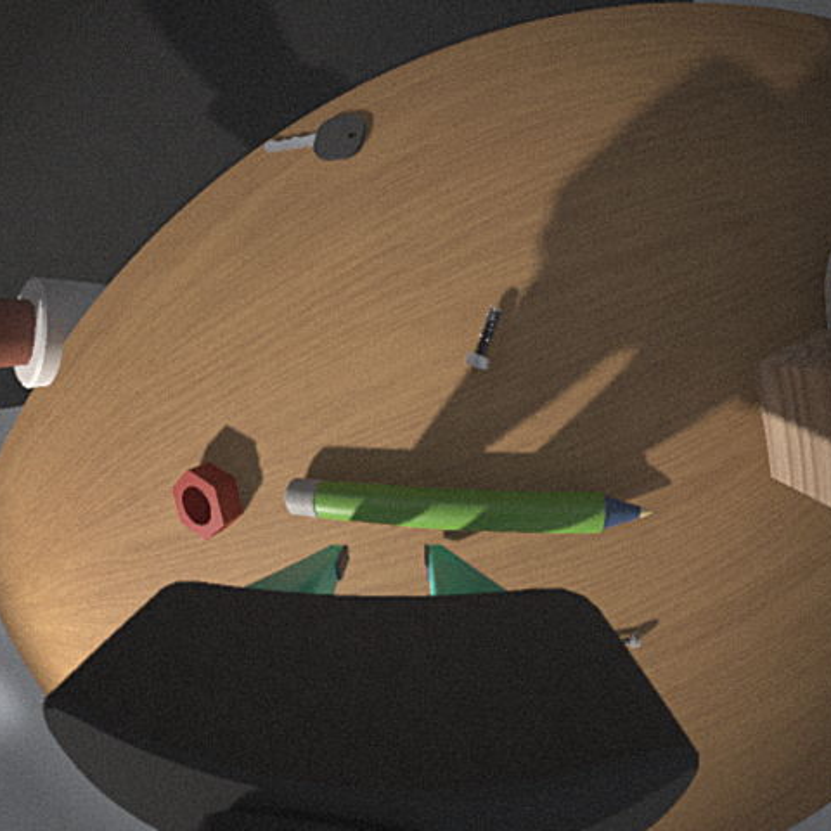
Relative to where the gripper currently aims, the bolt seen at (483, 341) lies 3.7 cm right and 8.4 cm up.
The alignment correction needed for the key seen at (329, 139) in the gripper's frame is 2.7 cm left and 18.1 cm up.
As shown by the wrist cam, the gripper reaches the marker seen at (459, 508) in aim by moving up.
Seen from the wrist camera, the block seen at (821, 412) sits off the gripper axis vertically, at 6.6 cm up.
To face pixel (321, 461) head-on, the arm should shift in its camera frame up.
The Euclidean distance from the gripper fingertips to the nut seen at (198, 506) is 10.5 cm.
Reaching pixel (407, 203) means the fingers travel 0.9 cm right, 14.3 cm up and 0.6 cm forward.
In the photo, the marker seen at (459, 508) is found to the right of the gripper.
